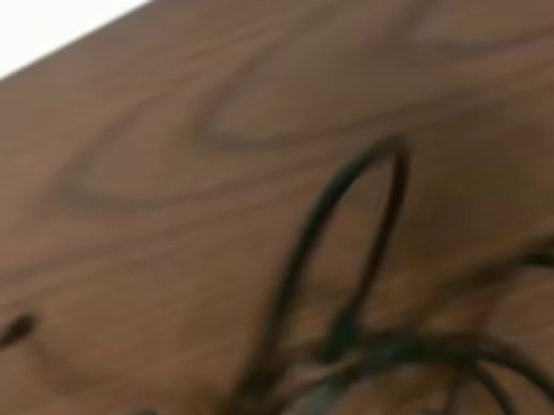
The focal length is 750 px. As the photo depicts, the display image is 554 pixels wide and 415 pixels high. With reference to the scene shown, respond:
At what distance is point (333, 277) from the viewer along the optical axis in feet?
1.133

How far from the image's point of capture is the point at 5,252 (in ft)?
1.381

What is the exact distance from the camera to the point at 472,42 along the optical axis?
361mm

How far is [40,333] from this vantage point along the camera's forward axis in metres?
0.394

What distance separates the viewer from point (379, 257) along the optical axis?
13.42 inches

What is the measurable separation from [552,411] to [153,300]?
7.52 inches

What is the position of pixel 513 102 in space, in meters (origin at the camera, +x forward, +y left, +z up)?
(0.343, -0.109, 0.049)

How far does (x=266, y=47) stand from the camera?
405 millimetres

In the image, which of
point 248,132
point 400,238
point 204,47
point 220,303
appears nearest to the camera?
point 400,238

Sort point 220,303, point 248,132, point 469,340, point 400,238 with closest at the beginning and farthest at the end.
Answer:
point 469,340, point 400,238, point 220,303, point 248,132

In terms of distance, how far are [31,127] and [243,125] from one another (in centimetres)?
14.0

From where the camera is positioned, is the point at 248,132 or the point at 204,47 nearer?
the point at 248,132

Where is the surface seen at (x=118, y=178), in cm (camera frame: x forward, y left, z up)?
(41.0, 8.6, 1.6)

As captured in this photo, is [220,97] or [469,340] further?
[220,97]

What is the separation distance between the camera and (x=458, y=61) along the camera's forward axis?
1.183ft

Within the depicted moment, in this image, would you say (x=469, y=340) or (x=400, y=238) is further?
(x=400, y=238)

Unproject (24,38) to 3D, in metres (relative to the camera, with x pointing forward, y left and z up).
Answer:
(0.449, 0.151, 0.102)

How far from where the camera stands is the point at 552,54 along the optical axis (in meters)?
0.344

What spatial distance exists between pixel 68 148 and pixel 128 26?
0.083 meters

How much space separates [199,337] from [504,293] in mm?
142

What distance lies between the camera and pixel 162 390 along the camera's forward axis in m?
0.357

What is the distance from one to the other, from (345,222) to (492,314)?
80 millimetres

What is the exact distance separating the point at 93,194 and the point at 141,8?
0.395 feet
